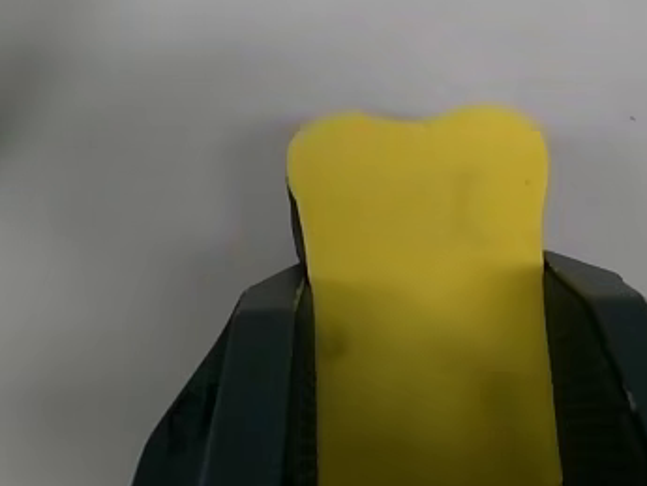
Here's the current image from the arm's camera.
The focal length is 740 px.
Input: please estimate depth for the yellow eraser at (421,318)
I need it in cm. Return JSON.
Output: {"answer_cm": 9.0}
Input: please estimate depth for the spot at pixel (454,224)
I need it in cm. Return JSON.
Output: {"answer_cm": 9.3}
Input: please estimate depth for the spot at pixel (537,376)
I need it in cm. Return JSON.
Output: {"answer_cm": 8.7}
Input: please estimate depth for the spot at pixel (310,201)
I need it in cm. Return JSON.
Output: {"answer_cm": 9.4}
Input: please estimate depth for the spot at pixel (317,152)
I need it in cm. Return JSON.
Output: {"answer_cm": 9.6}
